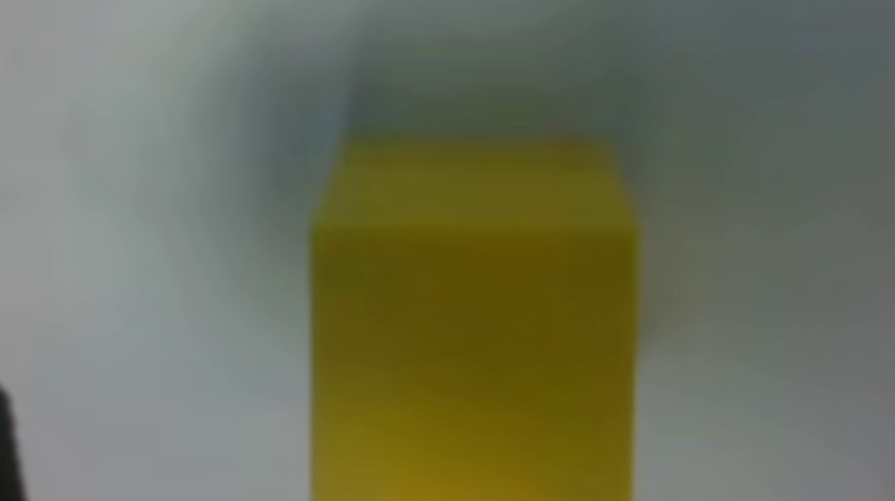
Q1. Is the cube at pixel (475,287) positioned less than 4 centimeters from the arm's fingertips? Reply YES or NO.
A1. YES

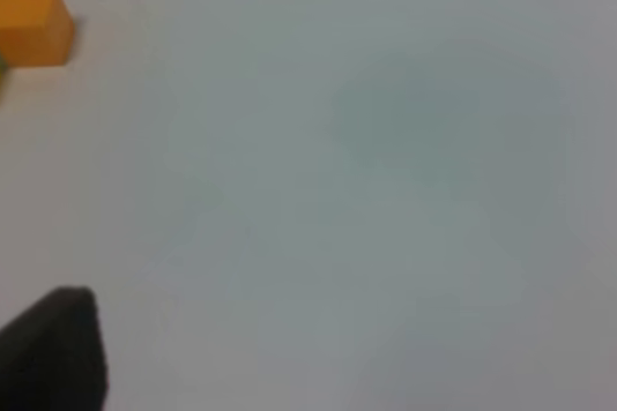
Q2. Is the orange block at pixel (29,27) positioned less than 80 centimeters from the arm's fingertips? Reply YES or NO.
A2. YES

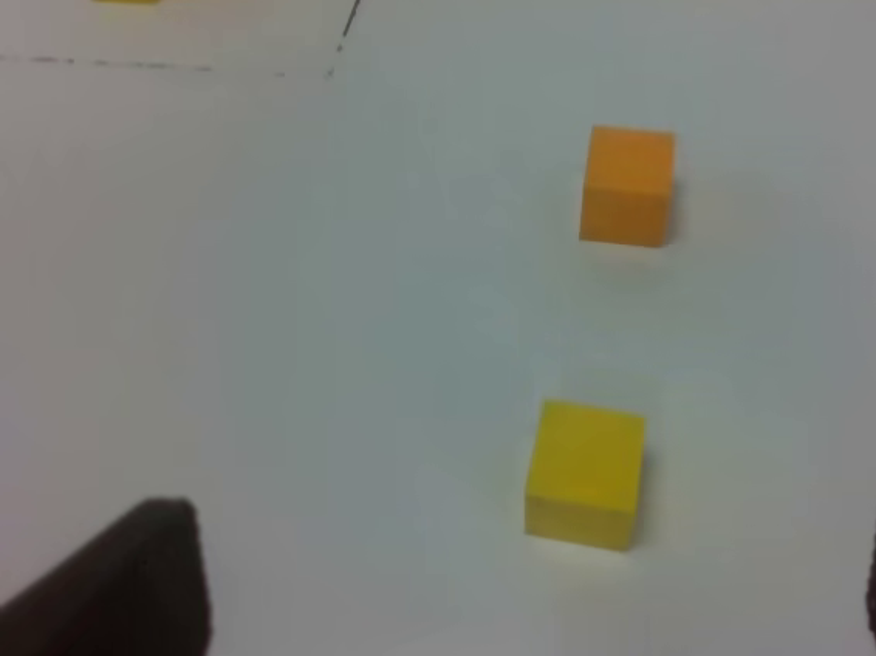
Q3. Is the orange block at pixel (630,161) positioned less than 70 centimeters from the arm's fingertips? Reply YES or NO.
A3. YES

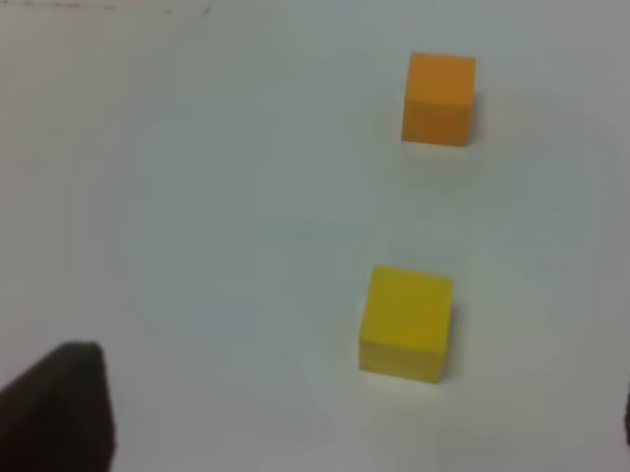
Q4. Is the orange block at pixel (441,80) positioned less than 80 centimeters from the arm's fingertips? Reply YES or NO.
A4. YES

